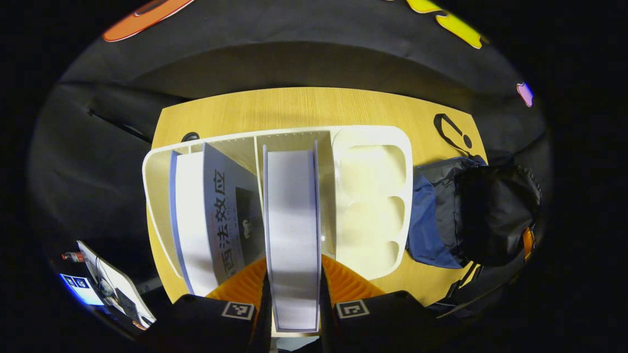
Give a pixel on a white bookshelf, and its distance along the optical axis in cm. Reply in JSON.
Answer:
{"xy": [376, 138], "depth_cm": 18.0}

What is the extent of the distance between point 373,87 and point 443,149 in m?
0.283

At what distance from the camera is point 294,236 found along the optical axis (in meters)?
0.112

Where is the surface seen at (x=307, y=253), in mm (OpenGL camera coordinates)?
(-3, -60, -110)

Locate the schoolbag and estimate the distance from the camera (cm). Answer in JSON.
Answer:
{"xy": [431, 225], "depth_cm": 33.5}

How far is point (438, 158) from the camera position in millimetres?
400

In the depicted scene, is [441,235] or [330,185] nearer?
[330,185]

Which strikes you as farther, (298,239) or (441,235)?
(441,235)

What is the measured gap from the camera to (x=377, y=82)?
379 mm

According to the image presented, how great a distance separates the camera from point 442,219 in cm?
33.5

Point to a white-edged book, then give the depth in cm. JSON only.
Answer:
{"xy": [292, 214], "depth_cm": 11.4}

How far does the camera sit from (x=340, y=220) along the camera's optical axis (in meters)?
0.181

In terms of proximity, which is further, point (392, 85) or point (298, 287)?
point (392, 85)

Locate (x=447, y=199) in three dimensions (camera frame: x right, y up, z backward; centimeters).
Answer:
(33.5, -5.8, -34.0)

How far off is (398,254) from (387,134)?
0.176 metres

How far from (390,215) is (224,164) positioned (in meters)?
0.191

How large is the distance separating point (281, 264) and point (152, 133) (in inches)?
29.84

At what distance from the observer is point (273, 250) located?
108 millimetres

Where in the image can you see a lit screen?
(83, 290)

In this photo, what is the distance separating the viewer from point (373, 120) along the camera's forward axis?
0.399 metres

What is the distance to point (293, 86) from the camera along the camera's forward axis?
1.309 ft
